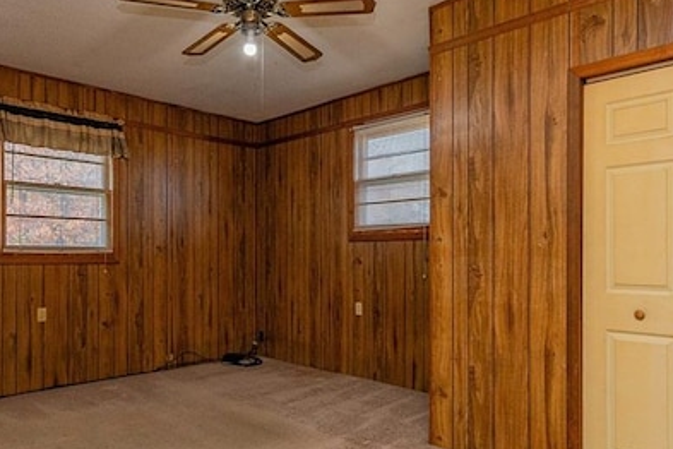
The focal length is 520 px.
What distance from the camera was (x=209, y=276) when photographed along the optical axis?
18.2ft

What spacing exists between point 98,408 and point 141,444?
0.95 meters

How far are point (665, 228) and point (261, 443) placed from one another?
2.44m

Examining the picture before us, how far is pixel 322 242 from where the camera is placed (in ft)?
17.4

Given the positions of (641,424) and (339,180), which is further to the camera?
(339,180)

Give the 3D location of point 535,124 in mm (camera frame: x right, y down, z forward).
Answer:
(1026, -508, 2792)

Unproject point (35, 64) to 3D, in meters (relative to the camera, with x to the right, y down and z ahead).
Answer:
(-2.41, -1.26, 4.19)

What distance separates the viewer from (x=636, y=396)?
245 cm

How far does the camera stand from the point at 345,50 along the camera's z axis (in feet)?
13.1

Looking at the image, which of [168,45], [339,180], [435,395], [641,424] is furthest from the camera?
[339,180]

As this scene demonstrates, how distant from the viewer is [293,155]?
5.67 meters

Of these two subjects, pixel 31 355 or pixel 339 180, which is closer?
pixel 31 355

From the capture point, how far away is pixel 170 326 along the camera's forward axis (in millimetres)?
5169

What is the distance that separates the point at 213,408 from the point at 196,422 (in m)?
0.33

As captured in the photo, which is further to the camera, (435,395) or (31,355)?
(31,355)

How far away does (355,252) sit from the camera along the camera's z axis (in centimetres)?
501

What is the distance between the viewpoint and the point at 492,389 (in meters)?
2.83

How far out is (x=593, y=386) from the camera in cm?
257

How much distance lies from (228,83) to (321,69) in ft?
2.87

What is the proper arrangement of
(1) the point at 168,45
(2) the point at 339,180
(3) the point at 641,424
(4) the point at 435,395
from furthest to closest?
(2) the point at 339,180 > (1) the point at 168,45 > (4) the point at 435,395 > (3) the point at 641,424

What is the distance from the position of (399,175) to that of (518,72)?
75.9 inches

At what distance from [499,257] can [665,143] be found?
3.00ft

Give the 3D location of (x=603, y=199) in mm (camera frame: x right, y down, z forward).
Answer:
(1311, -112, 2627)
